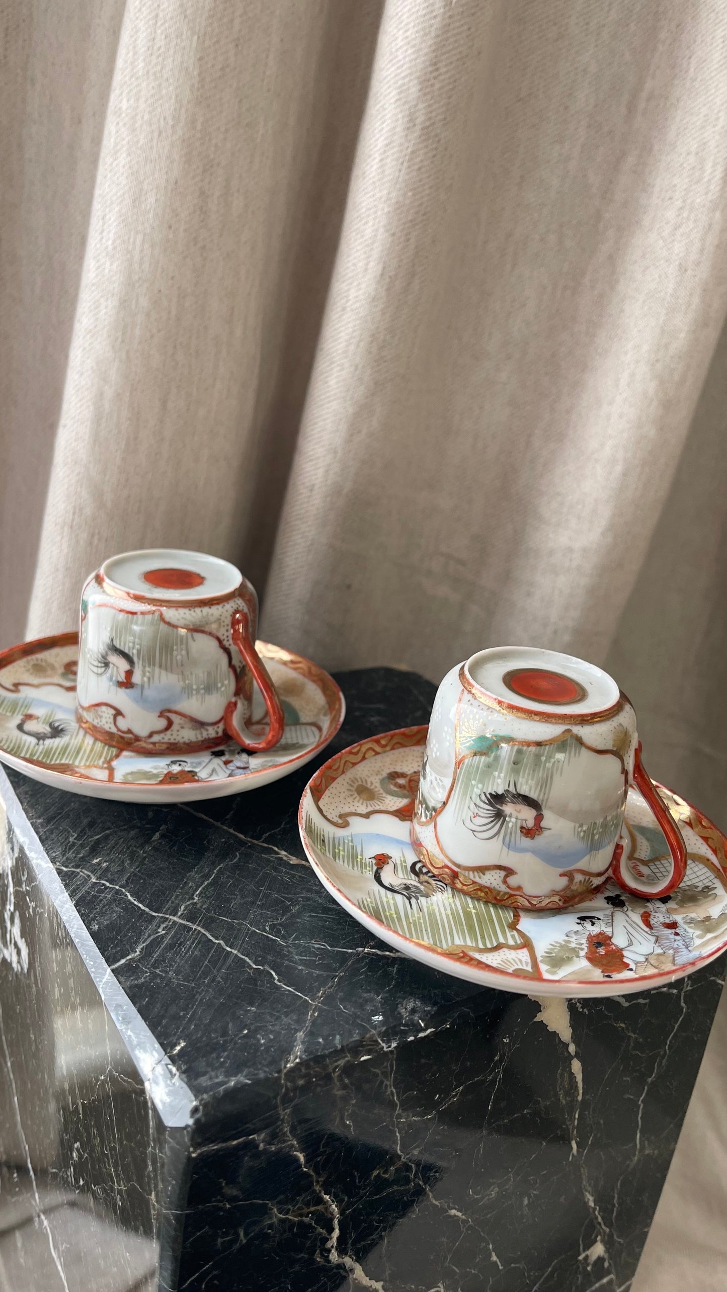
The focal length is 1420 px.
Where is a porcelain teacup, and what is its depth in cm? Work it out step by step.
Pixel: (536, 783)
Edges: (469, 659), (592, 891)
Apparent size = sqrt((592 - 469)^2 + (891 - 659)^2) = 263 px
Actual size: about 7.3 cm
Distance = focal length * actual size / apparent size = 1420 * 7.3 / 263 = 39.4 cm
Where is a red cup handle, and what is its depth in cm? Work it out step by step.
Pixel: (668, 834)
Edges: (639, 741), (653, 895)
Apparent size = sqrt((653 - 639)^2 + (895 - 741)^2) = 155 px
Actual size: about 4.5 cm
Distance = focal length * actual size / apparent size = 1420 * 4.5 / 155 = 41.2 cm
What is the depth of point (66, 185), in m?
0.499
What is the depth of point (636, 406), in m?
0.509
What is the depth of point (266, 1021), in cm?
37.0
